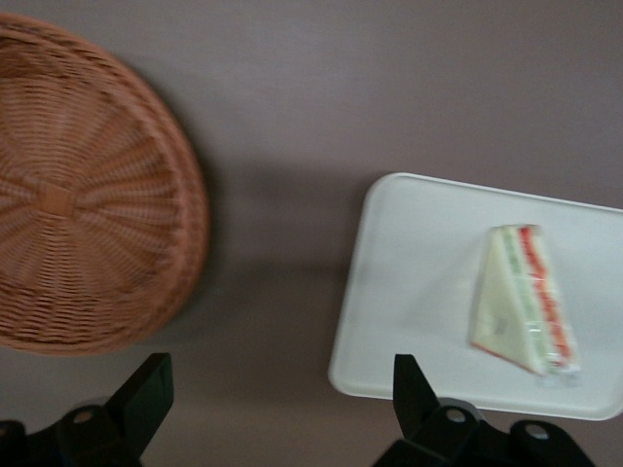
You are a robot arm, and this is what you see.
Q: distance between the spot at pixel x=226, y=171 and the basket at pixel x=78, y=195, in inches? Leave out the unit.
5.5
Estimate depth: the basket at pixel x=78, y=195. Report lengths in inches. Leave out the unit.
14.0
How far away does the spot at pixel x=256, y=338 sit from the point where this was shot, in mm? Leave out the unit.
422
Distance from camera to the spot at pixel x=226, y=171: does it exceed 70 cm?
No.
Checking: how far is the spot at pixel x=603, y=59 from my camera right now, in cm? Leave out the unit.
34.8
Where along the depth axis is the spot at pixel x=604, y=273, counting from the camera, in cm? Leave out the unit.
41.7
